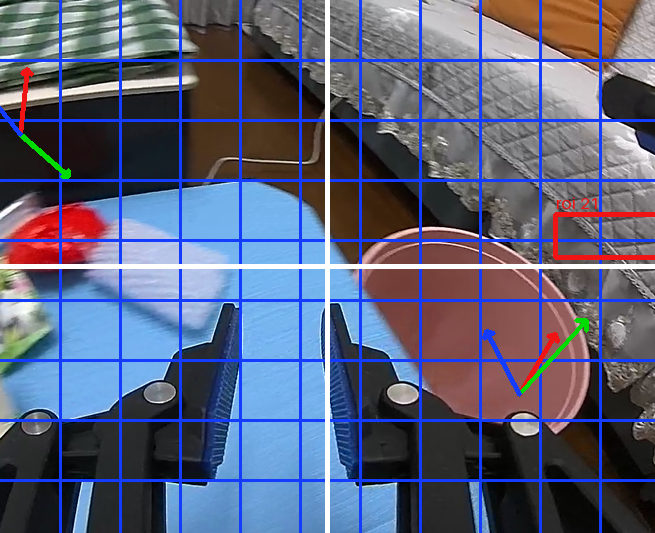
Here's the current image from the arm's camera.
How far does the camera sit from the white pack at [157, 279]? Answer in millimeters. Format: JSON {"estimate_mm": 237}
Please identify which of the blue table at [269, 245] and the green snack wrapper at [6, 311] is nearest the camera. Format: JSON {"estimate": "green snack wrapper"}
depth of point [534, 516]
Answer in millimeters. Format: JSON {"estimate_mm": 49}
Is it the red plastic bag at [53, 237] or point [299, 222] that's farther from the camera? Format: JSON {"estimate": "point [299, 222]"}
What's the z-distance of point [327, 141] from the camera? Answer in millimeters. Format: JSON {"estimate_mm": 1085}
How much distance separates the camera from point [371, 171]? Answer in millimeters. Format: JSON {"estimate_mm": 1018}
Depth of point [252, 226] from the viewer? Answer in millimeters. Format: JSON {"estimate_mm": 324}
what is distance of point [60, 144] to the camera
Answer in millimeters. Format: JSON {"estimate_mm": 253}
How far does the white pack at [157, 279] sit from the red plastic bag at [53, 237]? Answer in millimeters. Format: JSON {"estimate_mm": 78}
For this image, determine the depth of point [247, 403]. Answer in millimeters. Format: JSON {"estimate_mm": 221}
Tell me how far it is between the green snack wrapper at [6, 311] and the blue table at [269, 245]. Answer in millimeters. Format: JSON {"estimate_mm": 197}
